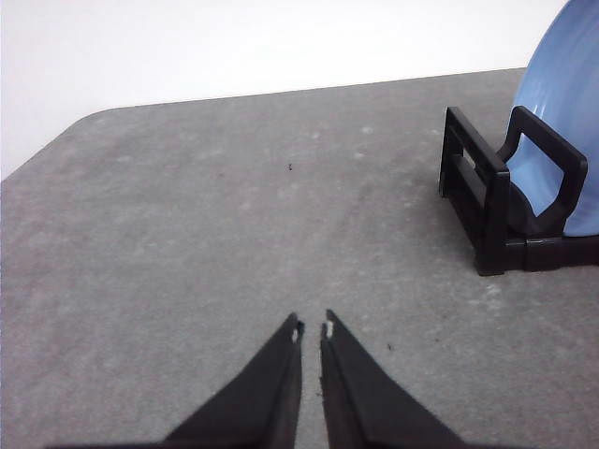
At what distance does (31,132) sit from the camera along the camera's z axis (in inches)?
29.03

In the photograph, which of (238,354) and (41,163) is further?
(41,163)

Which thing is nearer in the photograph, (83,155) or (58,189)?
(58,189)

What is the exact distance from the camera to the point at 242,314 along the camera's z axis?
11.34 inches

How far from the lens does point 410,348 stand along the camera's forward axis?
0.25 metres

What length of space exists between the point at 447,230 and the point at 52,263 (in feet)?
1.08

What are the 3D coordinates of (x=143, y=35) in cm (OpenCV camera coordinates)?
(-25.9, -29.1, 66.0)

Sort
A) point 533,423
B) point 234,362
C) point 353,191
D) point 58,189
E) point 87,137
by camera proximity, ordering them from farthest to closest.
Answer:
1. point 87,137
2. point 58,189
3. point 353,191
4. point 234,362
5. point 533,423

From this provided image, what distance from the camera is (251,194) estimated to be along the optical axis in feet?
1.40

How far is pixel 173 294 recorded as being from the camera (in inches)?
12.33

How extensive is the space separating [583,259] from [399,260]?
122 millimetres

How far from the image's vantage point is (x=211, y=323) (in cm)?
28.5

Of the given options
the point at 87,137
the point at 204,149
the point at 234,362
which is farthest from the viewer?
the point at 87,137

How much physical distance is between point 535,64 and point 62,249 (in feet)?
1.47

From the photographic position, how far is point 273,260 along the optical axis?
0.34m

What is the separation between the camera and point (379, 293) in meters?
0.29

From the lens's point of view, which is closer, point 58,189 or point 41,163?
point 58,189

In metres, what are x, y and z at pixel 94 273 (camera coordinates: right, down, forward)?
(-0.174, 0.040, 0.344)

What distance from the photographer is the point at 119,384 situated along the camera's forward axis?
251mm

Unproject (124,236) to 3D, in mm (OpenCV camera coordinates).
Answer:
(-168, 11, 385)

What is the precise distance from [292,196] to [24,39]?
555 mm

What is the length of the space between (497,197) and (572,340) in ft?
0.30

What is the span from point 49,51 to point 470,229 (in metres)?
0.69
